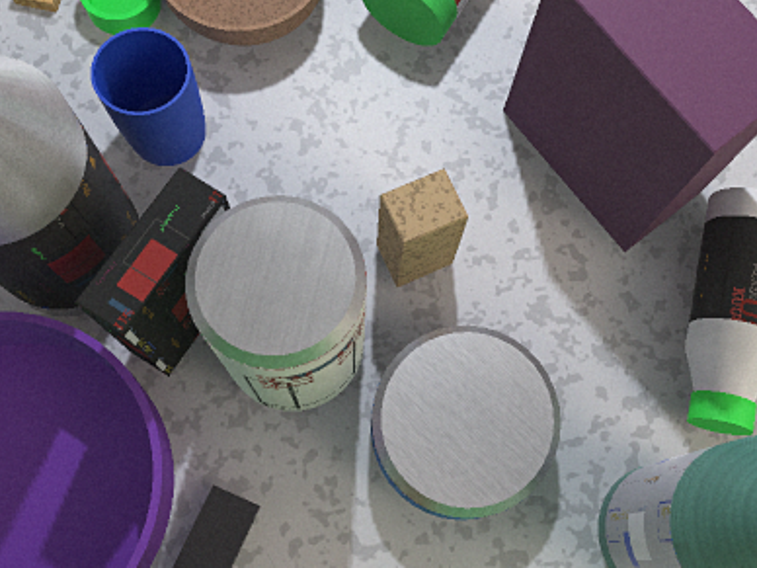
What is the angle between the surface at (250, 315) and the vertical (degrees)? 90
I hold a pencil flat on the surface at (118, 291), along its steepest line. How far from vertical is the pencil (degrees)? 90
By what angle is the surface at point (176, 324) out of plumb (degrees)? 0
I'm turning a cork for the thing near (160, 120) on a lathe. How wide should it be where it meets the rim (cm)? 4.1
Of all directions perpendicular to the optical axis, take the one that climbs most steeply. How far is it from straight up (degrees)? 75
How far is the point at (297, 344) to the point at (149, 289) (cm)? 6.8
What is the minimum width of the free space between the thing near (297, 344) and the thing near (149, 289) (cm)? 0.8
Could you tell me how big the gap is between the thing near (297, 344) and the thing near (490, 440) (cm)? 1.3
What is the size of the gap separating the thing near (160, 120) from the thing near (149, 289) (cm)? 4.2
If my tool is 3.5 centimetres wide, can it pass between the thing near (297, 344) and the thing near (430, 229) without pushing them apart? No.
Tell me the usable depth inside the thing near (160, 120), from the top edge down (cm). 6.3
